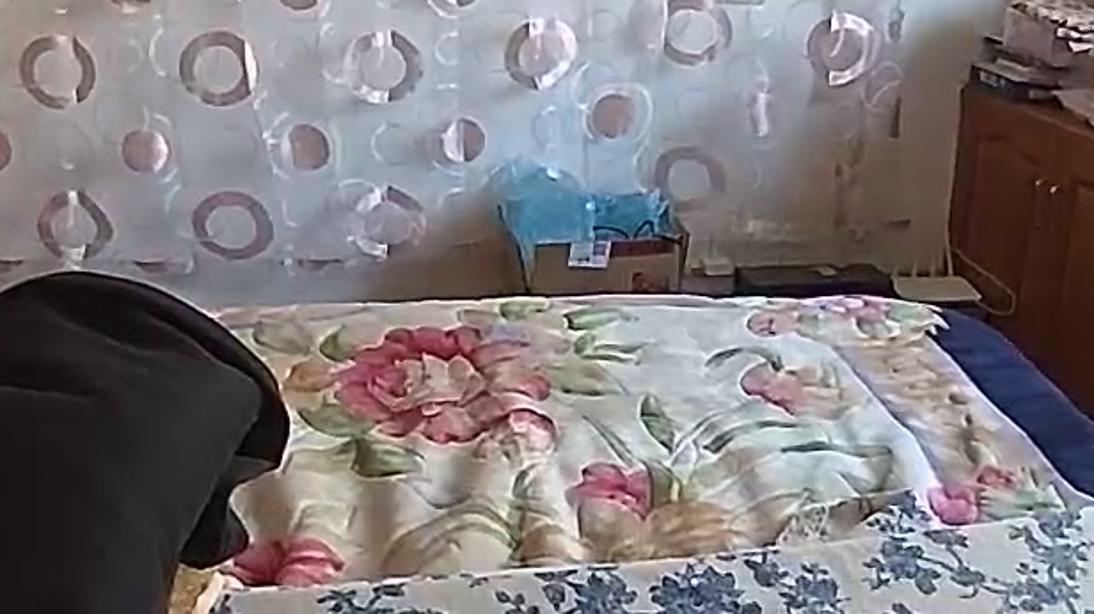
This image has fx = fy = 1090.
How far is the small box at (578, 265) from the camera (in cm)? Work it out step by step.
Physical size ≈ 30.7 cm
Edge pixels: (518, 267), (683, 264)
Size in pixels = √((683 - 518)² + (267 - 264)²) = 165 px
Distance = focal length × physical size / size in pixels = 1090 × 30.7 / 165 = 202.8 cm
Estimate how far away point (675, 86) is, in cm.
214.3
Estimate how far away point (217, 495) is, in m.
0.387
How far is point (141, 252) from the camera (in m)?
2.057
